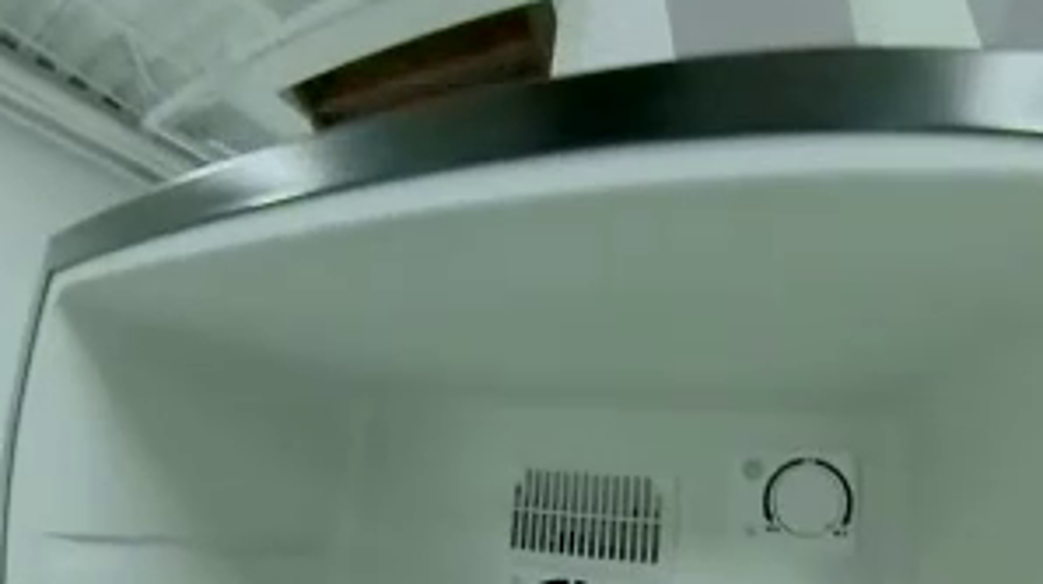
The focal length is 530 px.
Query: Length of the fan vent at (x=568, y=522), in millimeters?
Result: 102
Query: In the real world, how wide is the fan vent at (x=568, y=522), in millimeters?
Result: 58
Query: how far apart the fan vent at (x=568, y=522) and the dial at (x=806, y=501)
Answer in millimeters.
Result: 152
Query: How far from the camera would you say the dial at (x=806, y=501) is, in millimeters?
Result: 298
